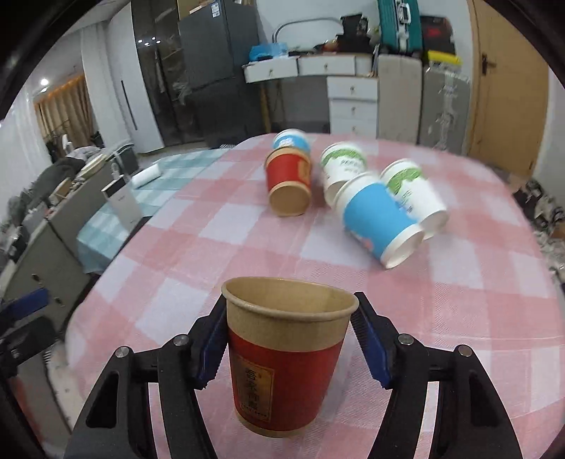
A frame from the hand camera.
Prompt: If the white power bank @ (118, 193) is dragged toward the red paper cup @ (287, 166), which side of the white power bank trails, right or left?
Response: left

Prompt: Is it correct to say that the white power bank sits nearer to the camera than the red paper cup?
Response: no

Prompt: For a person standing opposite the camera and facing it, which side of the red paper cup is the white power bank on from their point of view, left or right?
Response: right

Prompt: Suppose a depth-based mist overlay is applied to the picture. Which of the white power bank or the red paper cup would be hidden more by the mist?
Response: the white power bank

